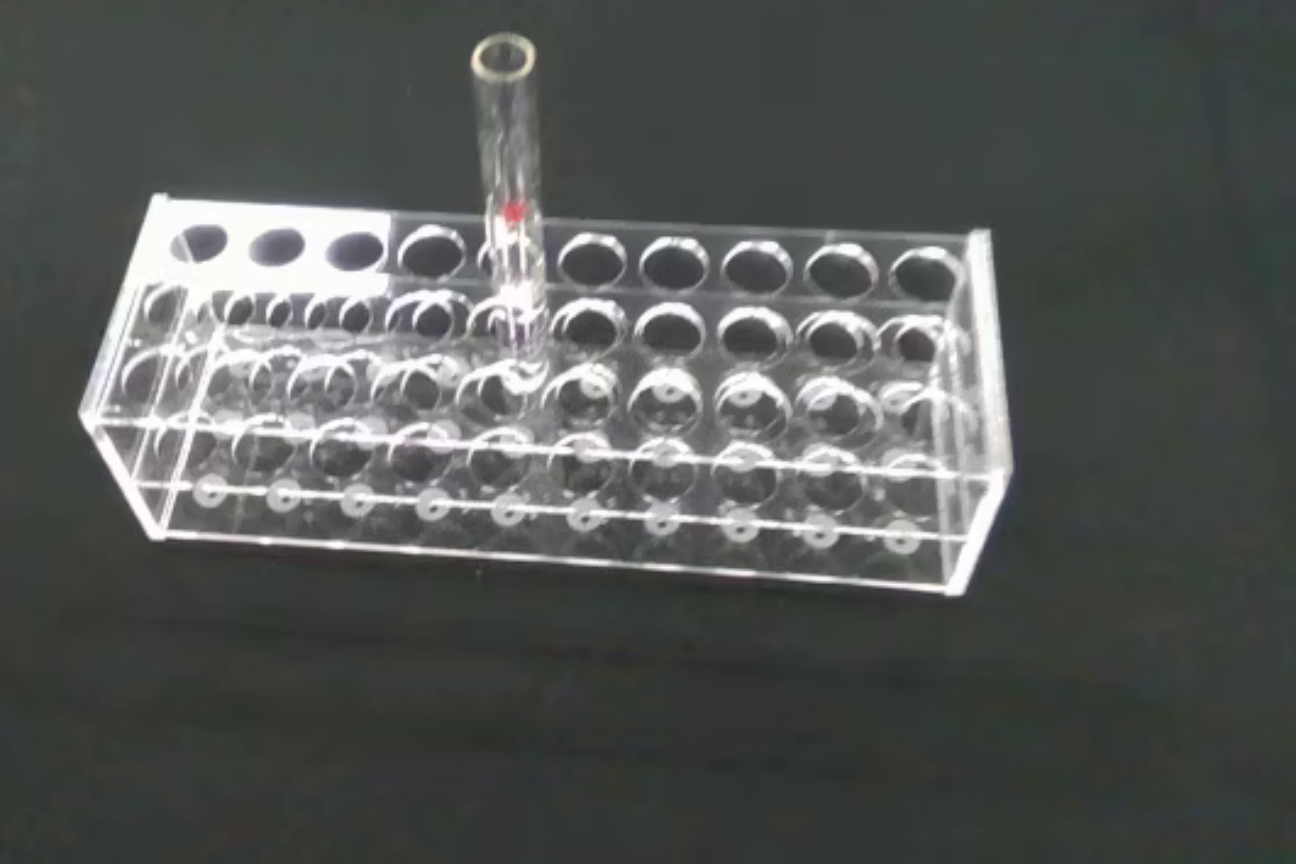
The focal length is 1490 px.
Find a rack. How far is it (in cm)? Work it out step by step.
Position in the image: (538, 411)
Edges: (103, 339), (1004, 403)
Apparent size = √((1004 − 103)² + (403 − 339)²) = 903 px
Actual size ≈ 24.8 cm
Distance from the camera = focal length × actual size ÷ apparent size = 1490 × 24.8 ÷ 903 = 40.9 cm
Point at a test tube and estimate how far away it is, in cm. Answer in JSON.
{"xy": [511, 194], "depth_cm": 40.4}
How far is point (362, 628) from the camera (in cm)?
44.7
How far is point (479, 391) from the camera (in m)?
0.44
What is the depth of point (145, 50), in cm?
60.1
